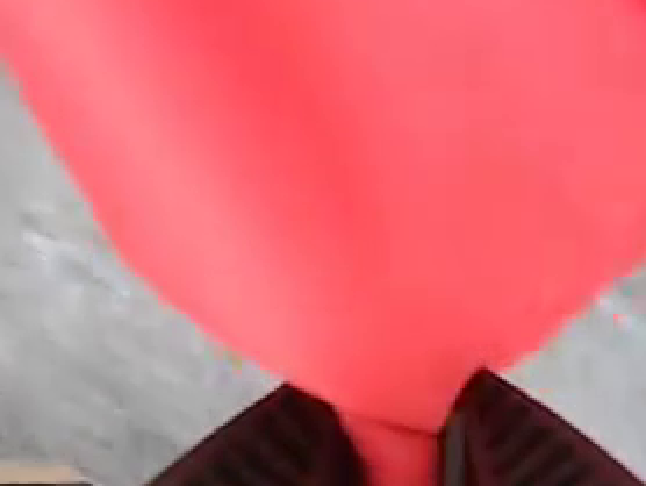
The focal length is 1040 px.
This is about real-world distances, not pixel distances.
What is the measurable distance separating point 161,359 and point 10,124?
0.051 metres

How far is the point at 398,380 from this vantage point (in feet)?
0.442

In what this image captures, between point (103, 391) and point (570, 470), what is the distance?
0.124 meters

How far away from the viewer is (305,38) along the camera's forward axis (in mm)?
143

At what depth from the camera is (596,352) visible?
0.618 feet

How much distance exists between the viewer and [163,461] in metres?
0.219

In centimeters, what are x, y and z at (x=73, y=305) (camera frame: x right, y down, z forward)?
(-4.5, 1.1, 20.3)

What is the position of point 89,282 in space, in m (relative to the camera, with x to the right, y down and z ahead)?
(-0.042, 0.007, 0.200)

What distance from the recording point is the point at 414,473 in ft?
0.422

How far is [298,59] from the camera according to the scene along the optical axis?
0.144 metres

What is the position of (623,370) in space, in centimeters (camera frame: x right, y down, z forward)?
(5.5, 2.4, 18.9)

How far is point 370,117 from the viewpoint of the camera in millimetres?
144

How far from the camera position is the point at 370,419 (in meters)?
0.128

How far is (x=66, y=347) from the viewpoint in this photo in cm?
20.9
